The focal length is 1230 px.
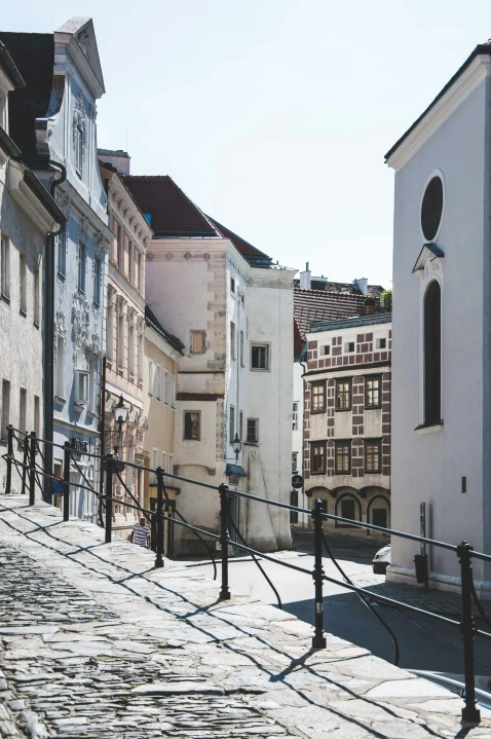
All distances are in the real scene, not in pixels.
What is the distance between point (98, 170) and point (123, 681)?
28.5m

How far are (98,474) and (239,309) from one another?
21409 mm

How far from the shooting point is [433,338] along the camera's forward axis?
27809 mm

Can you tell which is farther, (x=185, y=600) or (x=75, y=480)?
(x=75, y=480)

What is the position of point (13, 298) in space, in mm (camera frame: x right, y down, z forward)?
(-4522, -1384, 23989)

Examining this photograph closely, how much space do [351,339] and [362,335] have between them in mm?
931

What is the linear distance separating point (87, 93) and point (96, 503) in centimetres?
1101

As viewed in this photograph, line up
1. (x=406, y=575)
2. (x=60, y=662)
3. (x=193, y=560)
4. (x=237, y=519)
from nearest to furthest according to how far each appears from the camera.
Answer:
(x=60, y=662), (x=406, y=575), (x=193, y=560), (x=237, y=519)

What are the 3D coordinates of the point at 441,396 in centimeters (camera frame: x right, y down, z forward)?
(428, 58, 2681)

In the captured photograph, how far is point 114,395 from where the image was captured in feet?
123

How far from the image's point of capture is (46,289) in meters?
27.5

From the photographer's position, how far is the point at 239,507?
53.3 meters

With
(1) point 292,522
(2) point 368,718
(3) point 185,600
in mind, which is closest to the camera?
(2) point 368,718

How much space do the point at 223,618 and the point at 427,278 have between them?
19227 mm

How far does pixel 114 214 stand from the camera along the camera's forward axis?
38891mm

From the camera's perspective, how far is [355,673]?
7.38 meters

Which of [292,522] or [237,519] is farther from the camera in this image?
[292,522]

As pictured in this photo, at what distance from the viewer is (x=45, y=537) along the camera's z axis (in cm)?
1436

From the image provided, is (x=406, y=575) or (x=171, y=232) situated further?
(x=171, y=232)

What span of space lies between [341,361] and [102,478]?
1518 inches

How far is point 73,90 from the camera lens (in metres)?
31.2

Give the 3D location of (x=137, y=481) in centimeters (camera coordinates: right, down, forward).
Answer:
(-373, 385, 4232)

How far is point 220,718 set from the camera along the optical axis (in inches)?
243
